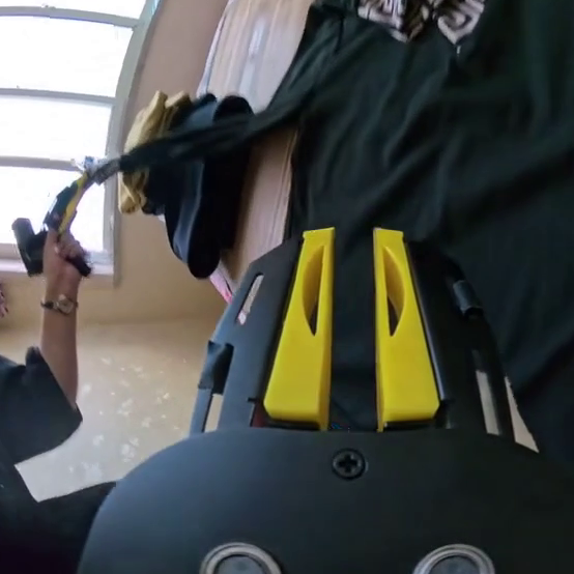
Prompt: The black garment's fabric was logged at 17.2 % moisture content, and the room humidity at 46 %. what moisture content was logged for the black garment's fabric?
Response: The logged moisture content was 17.2 %.

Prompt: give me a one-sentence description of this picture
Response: A gripper with yellow fingers is over a black garment laid out on a surface, while a person at the left holds up another gripper pulling on the garment's sleeve near a window.

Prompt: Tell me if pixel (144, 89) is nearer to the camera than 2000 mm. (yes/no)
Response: Yes

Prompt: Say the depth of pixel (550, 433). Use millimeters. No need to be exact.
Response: 134 mm

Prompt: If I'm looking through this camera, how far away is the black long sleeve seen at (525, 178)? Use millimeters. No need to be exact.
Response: 145 mm

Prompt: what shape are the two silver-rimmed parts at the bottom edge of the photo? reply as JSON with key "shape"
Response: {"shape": "round"}

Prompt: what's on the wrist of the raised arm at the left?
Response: A watch is on the wrist.

